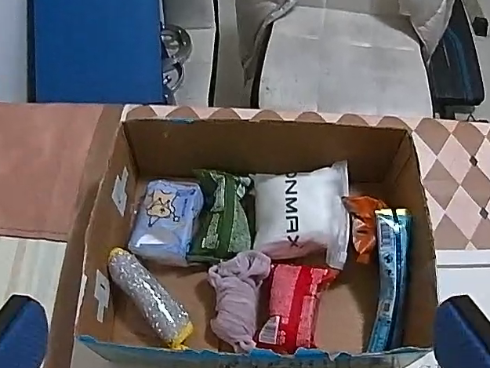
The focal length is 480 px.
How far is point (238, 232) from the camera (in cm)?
53.1
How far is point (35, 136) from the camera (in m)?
0.655
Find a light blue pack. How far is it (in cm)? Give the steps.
Pixel: (166, 220)
Edges: (154, 262), (178, 180)
Span in pixels = √((178 - 154)² + (262 - 180)²) = 85 px
Actual span ≈ 10.1 cm
Depth = focal length · actual span / span in pixels = 480 · 10.1 / 85 = 57.0 cm
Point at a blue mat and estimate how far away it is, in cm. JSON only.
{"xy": [94, 12], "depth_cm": 99.1}
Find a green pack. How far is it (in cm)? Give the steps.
Pixel: (225, 227)
Edges: (219, 261), (227, 173)
Span in pixels = √((227 - 219)² + (261 - 173)²) = 88 px
Actual span ≈ 10.0 cm
Depth = focal length · actual span / span in pixels = 480 · 10.0 / 88 = 54.5 cm
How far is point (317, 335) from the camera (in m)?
0.494
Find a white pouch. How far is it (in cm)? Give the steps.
Pixel: (302, 212)
Edges: (254, 216), (348, 215)
Span in pixels = √((348 - 254)² + (216 - 215)²) = 94 px
Actual span ≈ 10.5 cm
Depth = focal length · actual span / span in pixels = 480 · 10.5 / 94 = 53.6 cm
